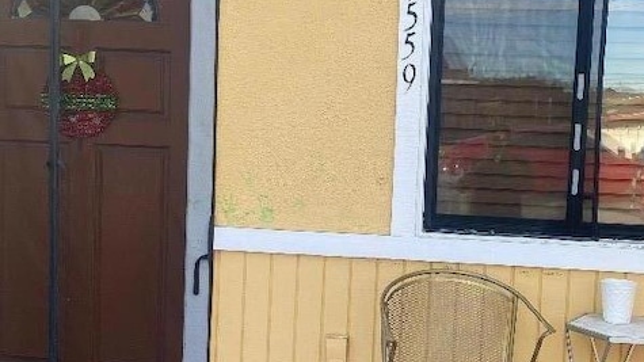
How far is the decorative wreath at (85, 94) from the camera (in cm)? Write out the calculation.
Edges: (88, 51), (88, 138)
Actual size ≈ 33.6 cm
Size in the image = 138 - 51 = 87 px
Focal length ≈ 870 px
Distance = focal length * actual size / size in the image = 870 * 33.6 / 87 = 336.0 cm
